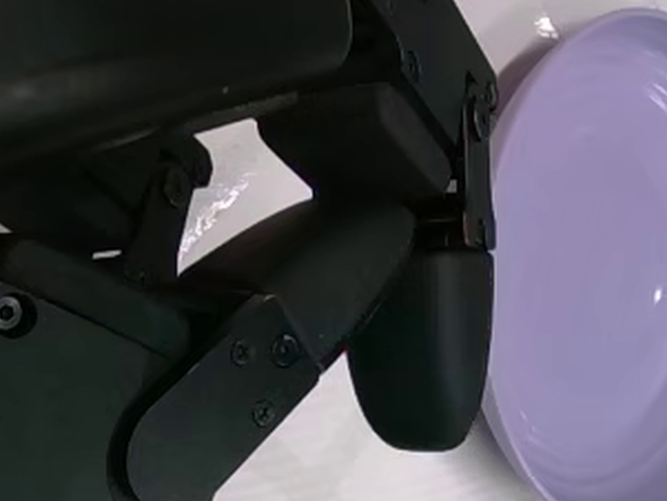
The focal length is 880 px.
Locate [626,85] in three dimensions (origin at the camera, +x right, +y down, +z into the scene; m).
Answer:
(0.119, -0.067, 0.356)

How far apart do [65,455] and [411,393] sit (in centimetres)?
6.6

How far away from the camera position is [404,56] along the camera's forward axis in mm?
124

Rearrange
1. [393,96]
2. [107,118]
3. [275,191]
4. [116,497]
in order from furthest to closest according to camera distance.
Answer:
[275,191] > [393,96] > [116,497] > [107,118]

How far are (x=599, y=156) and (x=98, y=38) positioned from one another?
12.19 inches

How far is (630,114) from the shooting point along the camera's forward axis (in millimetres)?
361

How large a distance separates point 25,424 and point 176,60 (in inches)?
1.53

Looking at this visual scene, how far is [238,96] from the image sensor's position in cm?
8.1

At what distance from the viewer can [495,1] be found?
318 mm

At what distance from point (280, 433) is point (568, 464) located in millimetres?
137

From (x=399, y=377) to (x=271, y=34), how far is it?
0.243ft

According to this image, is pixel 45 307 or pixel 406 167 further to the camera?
pixel 406 167

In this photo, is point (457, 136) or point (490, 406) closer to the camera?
point (457, 136)

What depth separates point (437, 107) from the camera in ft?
0.433

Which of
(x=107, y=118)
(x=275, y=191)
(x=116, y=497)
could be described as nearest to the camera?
(x=107, y=118)

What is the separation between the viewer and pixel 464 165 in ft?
0.456

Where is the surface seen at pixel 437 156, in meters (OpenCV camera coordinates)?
(0.016, -0.014, 0.134)

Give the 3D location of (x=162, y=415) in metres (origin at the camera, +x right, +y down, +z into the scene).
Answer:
(-0.019, 0.018, 0.096)

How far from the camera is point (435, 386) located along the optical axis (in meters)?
0.140

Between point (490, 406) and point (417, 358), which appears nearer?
point (417, 358)

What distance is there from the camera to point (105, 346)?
9.3cm

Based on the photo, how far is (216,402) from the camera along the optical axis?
0.102 m

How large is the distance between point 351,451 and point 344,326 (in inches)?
6.79
